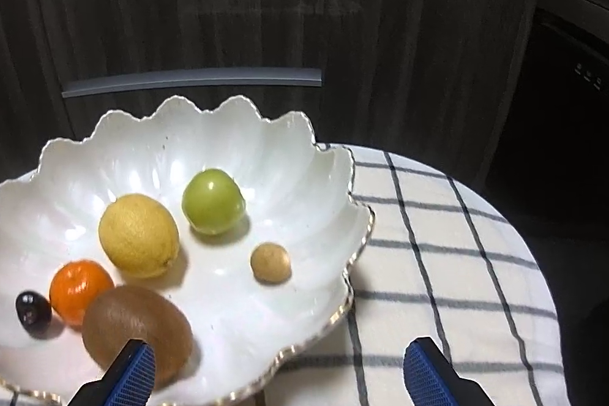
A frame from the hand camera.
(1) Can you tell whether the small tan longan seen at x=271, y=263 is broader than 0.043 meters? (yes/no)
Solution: no
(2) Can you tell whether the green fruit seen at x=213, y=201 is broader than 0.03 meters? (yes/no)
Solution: yes
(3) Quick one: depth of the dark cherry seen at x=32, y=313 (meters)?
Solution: about 0.205 meters
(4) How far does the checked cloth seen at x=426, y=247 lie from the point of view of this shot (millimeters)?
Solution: about 296 millimeters
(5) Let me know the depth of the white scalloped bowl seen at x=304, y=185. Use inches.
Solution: about 11.4 inches
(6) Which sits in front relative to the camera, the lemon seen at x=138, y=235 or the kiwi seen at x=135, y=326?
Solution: the kiwi
